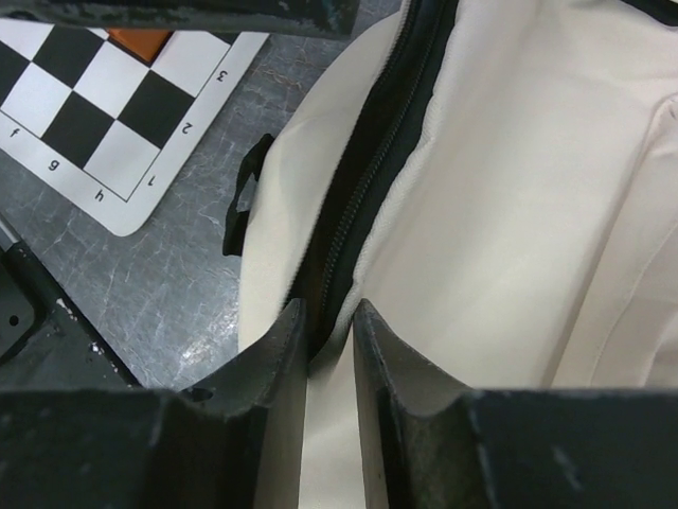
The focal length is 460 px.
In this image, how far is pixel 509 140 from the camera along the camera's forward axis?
228 millimetres

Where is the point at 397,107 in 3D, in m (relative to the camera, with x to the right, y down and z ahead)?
(0.018, -0.046, 0.144)

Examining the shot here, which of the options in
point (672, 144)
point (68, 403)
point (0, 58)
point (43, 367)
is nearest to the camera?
point (68, 403)

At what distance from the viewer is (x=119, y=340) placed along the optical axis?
10.47 inches

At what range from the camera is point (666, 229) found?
0.193m

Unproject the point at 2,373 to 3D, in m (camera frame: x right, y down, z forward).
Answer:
(-0.203, 0.072, 0.273)

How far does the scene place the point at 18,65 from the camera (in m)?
0.289

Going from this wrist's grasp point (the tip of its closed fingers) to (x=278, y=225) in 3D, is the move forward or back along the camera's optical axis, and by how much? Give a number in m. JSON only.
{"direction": "forward", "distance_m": 0.084}

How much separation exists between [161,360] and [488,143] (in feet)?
0.701

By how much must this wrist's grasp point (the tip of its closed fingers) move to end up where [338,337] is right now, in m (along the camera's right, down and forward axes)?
(0.002, 0.011, 0.004)

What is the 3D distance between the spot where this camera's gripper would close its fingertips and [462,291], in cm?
9.8

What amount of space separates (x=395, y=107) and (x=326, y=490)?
0.541 feet

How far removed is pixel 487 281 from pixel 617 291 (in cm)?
5.4

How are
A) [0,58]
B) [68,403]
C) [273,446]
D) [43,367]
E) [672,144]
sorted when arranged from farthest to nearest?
[0,58], [43,367], [672,144], [273,446], [68,403]

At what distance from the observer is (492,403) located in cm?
3.4

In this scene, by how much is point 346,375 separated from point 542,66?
181 millimetres

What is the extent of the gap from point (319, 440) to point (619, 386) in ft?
0.419

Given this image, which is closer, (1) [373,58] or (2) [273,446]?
(2) [273,446]

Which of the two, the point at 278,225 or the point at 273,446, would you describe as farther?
the point at 278,225

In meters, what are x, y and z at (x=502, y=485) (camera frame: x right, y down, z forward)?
(0.011, 0.016, 0.031)

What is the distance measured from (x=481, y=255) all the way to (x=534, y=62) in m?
0.100

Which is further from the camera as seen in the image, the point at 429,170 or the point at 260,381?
the point at 429,170

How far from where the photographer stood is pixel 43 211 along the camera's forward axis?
27.9 cm

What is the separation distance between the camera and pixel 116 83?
0.913ft

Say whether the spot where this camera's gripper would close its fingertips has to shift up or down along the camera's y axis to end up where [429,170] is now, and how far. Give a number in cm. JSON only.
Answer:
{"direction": "up", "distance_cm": 6.0}

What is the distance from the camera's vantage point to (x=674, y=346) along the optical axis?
0.595 ft

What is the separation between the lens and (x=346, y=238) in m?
0.145
